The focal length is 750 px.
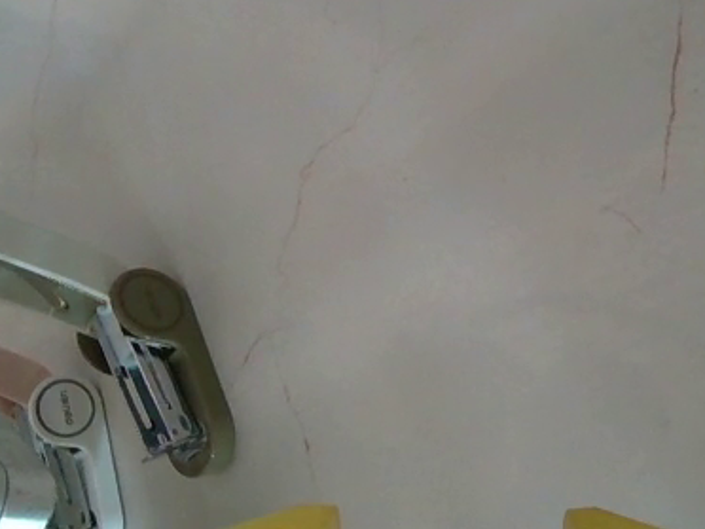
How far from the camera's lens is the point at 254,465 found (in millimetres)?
227

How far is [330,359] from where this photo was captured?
20.4 centimetres

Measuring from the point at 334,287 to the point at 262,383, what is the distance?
4.2 centimetres

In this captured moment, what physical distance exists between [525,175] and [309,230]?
0.070 meters

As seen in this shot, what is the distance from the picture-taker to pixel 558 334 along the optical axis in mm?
156

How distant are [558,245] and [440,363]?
1.66 inches

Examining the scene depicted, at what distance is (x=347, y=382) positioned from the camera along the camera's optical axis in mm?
200

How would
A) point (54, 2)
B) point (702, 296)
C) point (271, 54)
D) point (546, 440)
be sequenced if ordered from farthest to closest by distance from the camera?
1. point (54, 2)
2. point (271, 54)
3. point (546, 440)
4. point (702, 296)

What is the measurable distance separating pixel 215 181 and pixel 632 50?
0.452 ft

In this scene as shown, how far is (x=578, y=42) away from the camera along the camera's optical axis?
0.499 ft

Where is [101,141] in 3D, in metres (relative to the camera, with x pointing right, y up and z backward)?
(-0.091, 0.045, -0.287)

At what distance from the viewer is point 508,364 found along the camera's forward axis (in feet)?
0.540

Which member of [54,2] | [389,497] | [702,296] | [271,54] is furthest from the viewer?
[54,2]

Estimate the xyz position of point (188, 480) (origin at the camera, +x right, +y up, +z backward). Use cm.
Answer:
(-5.3, -7.1, -25.1)

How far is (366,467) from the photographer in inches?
7.69

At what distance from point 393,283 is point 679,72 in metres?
0.084

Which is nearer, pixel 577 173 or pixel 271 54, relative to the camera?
pixel 577 173

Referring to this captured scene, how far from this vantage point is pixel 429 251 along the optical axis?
0.591ft

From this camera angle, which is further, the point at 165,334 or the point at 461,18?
the point at 165,334

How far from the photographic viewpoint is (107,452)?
0.280 metres

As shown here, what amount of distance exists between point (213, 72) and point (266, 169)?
0.135 ft

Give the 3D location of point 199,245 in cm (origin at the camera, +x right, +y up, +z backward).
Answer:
(-4.8, 0.6, -24.5)

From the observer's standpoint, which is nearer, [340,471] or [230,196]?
[340,471]
